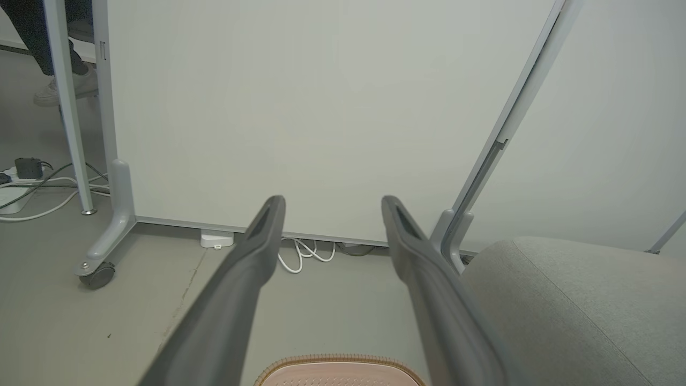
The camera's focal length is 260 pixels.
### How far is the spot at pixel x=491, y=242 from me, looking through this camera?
Roughly 98.9 cm

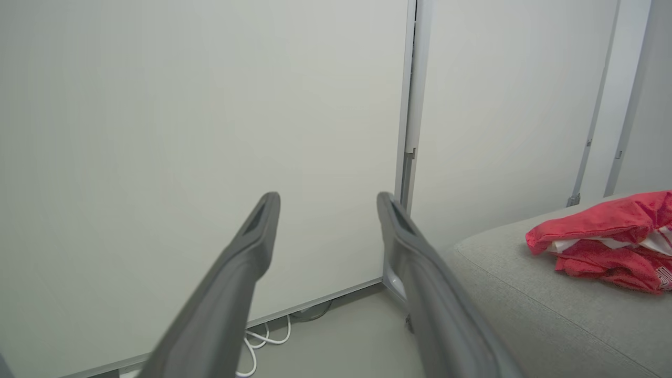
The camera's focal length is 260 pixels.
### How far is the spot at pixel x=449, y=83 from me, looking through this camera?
Roughly 77.5 cm

